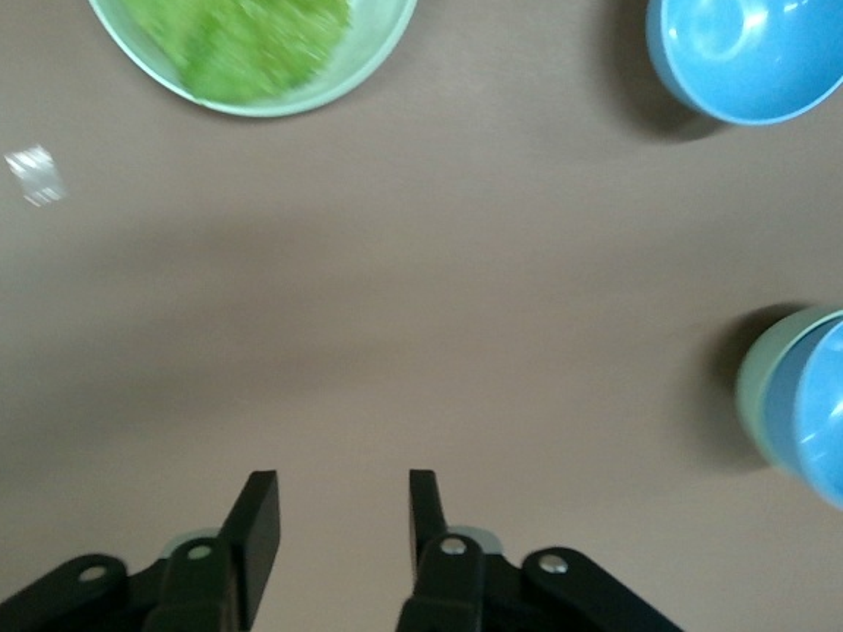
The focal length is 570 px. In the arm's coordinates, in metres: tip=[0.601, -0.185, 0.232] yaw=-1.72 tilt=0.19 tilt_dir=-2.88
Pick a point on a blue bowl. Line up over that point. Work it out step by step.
Blue bowl: pixel (820, 411)
Where the gripper would land: (337, 287)
Gap right in the image ~ 0.369 m
Gap up in the image ~ -0.109 m
Image right, in the arm's axes = (cos(yaw), sin(yaw)) = (cos(-1.72), sin(-1.72)) = (-0.149, -0.989)
Image up, in the arm's axes = (-sin(yaw), cos(yaw)) = (0.989, -0.149)
Move = gap right * image right + gap up * image up = 0.369 * (-0.149, -0.989) + (-0.109) * (0.989, -0.149) = (-0.163, -0.349) m
Goal = tip + move = (0.601, -0.185) + (-0.163, -0.349) = (0.438, -0.534) m
Length of the move = sqrt((-0.163)**2 + (-0.349)**2) = 0.385 m
Lined up to begin with (within 0.02 m)? 0.385 >= 0.02, so no
